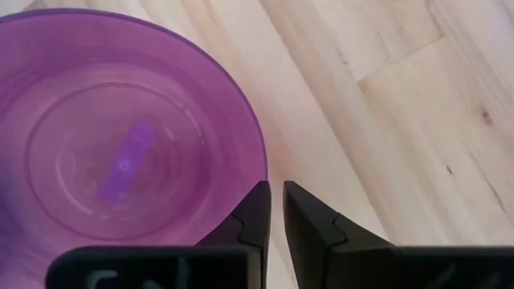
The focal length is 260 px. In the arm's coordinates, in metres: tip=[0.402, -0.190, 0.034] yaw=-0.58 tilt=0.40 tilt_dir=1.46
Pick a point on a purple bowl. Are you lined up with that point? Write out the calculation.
Purple bowl: pixel (129, 152)
Spot straight below the gripper: (287, 179)
Offset right in the picture: about -0.087 m
Offset up in the picture: about 0.014 m
Picture right, in the arm's axes = (cos(yaw), sin(yaw)) = (cos(-0.58), sin(-0.58)) = (0.836, -0.548)
Picture up, in the arm's axes = (-sin(yaw), cos(yaw)) = (0.548, 0.836)
Move = offset right * picture right + offset up * picture up = -0.087 * (0.836, -0.548) + 0.014 * (0.548, 0.836) = (-0.065, 0.059) m
Goal = tip + move = (0.402, -0.190) + (-0.065, 0.059) = (0.337, -0.131) m
Length of the move = sqrt((-0.065)^2 + 0.059^2) = 0.088 m
Lined up (within 0.02 m)? 0.088 >= 0.02, so no
